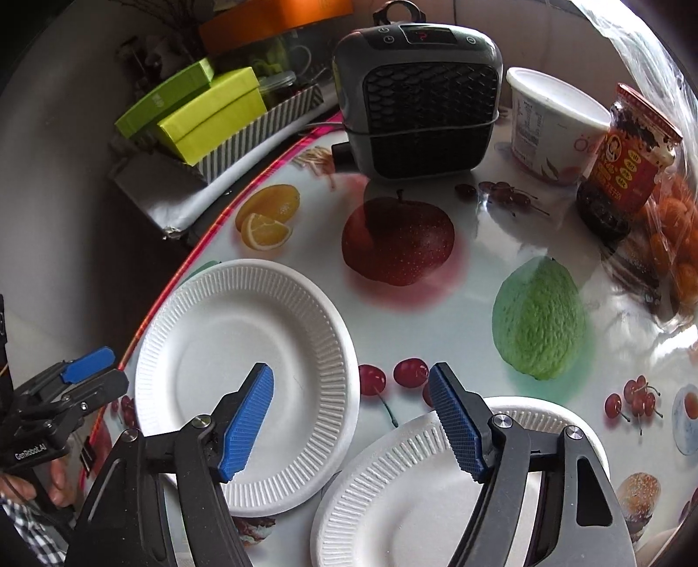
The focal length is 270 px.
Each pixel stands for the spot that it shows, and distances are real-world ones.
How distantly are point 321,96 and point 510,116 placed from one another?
28.2 cm

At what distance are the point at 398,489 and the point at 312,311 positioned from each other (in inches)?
4.55

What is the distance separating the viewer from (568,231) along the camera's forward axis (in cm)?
16.5

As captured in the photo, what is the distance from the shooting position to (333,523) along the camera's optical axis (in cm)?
10.5

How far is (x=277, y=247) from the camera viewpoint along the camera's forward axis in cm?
20.8

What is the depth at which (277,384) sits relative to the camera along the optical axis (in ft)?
0.522

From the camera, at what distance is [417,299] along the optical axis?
0.547 ft

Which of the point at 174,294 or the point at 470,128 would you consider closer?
the point at 470,128

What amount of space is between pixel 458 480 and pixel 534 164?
0.270 m

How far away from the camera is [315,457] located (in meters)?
0.133

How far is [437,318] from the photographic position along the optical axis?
159 mm

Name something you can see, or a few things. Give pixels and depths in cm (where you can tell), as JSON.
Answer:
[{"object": "dark heater", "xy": [418, 96], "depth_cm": 12.9}, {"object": "white tub", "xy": [554, 130]}, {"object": "red-labelled jar", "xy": [624, 165]}]

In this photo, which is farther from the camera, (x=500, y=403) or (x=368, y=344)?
(x=368, y=344)

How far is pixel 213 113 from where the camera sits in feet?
0.864

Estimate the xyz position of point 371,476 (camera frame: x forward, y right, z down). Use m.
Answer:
(0.113, 0.011, 0.090)

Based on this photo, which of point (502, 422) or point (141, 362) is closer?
point (502, 422)

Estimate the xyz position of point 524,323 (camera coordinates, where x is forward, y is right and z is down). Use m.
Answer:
(0.145, 0.112, 0.017)

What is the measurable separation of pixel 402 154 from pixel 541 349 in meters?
0.165
